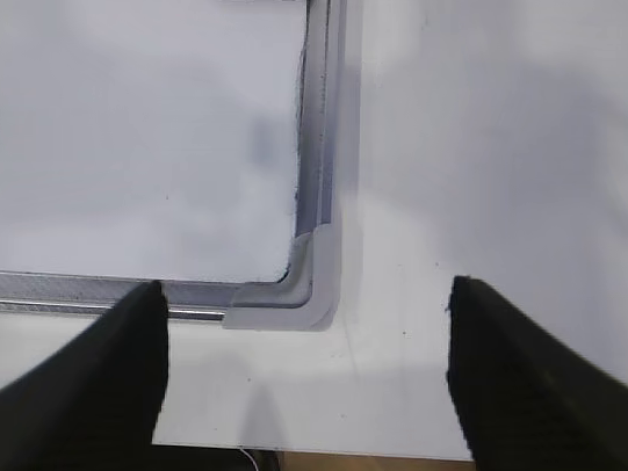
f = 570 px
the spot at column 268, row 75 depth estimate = 28.7 cm.
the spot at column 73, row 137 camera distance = 28.1 cm.
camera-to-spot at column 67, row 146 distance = 28.0 cm.
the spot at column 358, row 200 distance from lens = 28.4 cm.
